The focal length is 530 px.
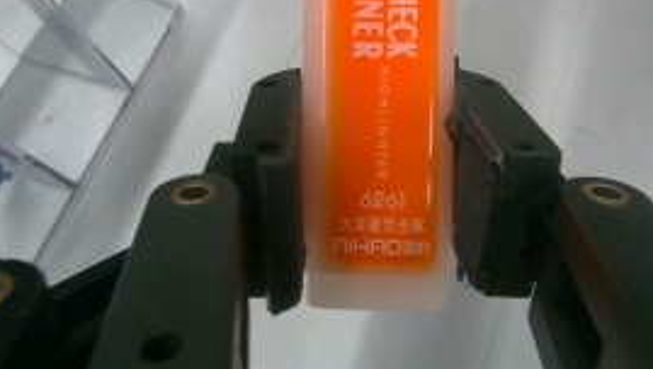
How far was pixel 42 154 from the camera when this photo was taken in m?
0.194

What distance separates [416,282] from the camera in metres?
0.086

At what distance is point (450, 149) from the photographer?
83 millimetres

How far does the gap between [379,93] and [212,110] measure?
4.74 inches

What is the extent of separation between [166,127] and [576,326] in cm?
15.5

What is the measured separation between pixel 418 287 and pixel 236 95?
124 mm

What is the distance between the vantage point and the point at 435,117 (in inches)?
3.19

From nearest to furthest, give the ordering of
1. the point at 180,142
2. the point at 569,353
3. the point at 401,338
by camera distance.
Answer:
1. the point at 569,353
2. the point at 401,338
3. the point at 180,142

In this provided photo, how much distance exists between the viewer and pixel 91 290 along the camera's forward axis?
6.9 cm

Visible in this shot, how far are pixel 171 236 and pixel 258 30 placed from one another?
0.150 metres

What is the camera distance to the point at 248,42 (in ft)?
0.649

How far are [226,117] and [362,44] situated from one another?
11.5 cm

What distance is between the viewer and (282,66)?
0.626 ft

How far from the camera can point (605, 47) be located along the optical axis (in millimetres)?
173

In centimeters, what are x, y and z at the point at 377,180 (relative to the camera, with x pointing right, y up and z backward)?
(0.8, 0.1, -8.2)

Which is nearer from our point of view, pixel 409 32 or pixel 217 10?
pixel 409 32

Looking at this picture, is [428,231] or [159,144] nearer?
[428,231]

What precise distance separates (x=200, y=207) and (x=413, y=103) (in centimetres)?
3.5

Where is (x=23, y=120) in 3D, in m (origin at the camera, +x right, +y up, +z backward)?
(-0.115, 0.025, -0.200)

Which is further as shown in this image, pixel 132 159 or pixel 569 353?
pixel 132 159

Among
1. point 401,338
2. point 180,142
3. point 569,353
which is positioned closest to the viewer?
point 569,353

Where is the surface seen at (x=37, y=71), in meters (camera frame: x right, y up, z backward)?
(-0.115, 0.045, -0.208)

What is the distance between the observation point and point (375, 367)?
14.9cm
